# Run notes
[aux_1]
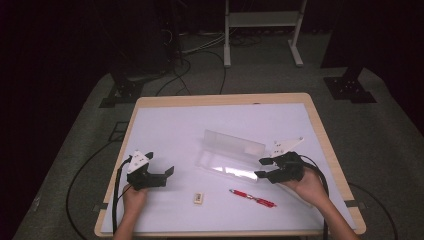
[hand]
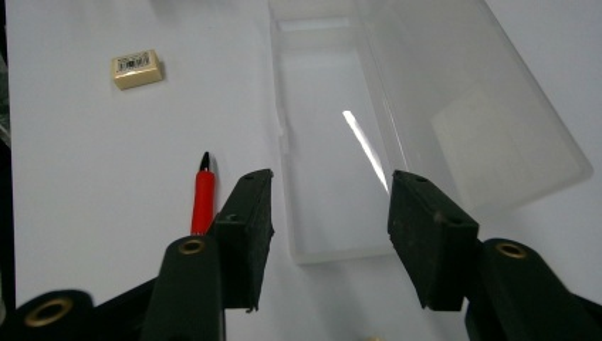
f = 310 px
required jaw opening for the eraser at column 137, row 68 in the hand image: 0.024 meters
